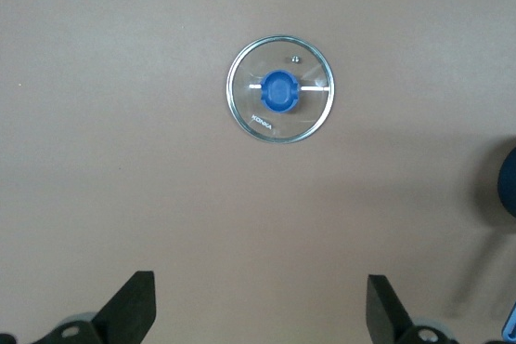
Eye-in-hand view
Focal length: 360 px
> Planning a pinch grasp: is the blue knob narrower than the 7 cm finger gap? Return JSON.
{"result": true}
